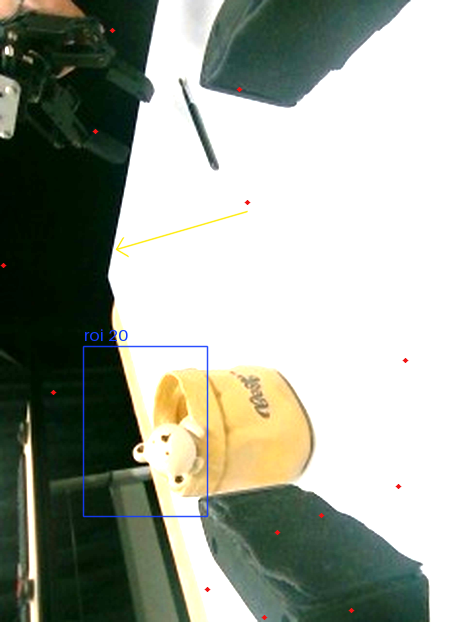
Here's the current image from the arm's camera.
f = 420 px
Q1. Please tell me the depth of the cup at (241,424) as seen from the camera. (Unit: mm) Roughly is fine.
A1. 240 mm

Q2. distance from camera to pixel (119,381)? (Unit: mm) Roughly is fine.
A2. 2860 mm

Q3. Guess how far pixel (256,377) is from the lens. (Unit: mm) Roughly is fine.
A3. 271 mm

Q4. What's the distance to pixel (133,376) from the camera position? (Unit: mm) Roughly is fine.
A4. 682 mm

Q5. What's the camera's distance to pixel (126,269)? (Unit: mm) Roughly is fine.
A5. 673 mm

